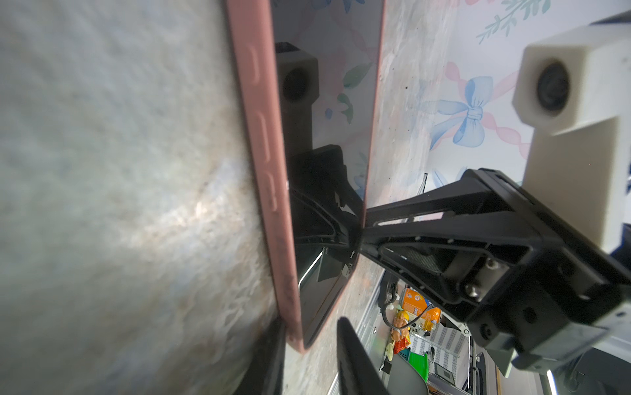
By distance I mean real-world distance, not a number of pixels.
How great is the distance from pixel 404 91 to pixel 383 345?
55.9 cm

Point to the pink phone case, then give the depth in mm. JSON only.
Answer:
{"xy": [260, 137], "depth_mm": 57}

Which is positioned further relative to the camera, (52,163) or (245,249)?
(245,249)

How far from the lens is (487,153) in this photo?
1.717 ft

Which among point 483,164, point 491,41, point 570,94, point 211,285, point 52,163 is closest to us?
point 52,163

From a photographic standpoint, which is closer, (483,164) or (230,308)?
(230,308)

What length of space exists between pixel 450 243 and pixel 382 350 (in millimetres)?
539

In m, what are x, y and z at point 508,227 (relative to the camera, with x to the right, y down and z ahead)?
(0.095, 0.011, 0.105)

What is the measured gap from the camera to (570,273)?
9.8 cm

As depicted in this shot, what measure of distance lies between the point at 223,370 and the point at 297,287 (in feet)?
0.111

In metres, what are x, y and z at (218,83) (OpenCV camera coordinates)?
(-0.020, -0.025, 0.049)

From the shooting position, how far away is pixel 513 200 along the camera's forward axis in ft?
0.405

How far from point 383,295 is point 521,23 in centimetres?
54.4

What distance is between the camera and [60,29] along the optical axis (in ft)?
0.097

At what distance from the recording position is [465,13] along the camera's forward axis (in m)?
0.456

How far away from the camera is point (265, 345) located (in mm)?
76

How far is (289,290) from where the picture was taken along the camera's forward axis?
81mm

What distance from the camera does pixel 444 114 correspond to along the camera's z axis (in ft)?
1.774
